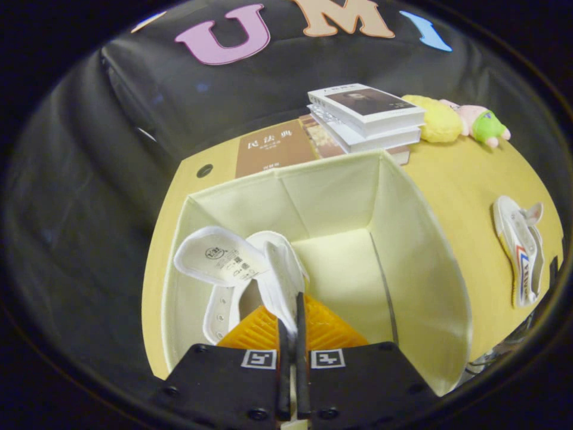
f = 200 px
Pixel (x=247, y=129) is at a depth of 0.739 m.
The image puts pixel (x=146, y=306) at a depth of 0.316 m.
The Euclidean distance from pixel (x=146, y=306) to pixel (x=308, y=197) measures 0.451 m.
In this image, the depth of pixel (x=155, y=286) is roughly 0.345 m.
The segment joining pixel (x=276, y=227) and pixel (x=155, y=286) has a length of 0.345 m.
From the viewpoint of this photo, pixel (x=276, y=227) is 0.252 m away.
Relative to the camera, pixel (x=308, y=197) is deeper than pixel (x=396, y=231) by 0.032 m.
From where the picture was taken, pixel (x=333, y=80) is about 0.554 m away.
